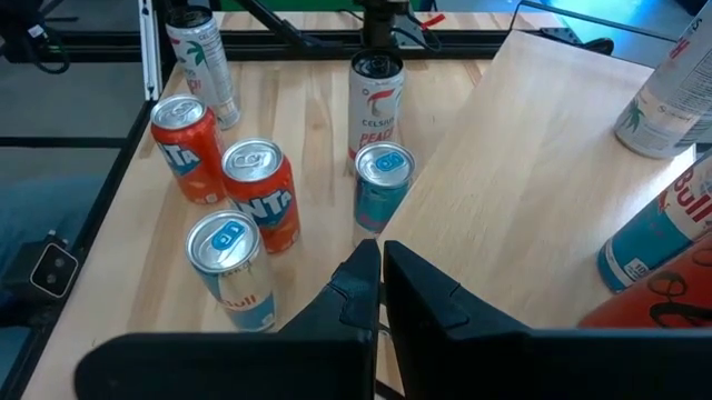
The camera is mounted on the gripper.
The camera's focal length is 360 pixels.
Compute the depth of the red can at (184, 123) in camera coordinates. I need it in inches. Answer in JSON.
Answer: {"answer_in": 14.0}
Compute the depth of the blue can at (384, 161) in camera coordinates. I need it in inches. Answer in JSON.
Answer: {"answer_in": 12.3}
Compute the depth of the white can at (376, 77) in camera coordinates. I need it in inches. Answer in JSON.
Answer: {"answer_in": 14.0}
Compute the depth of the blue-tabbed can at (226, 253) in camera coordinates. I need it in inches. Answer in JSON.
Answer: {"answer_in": 10.0}
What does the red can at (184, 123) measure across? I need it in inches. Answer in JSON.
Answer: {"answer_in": 2.3}
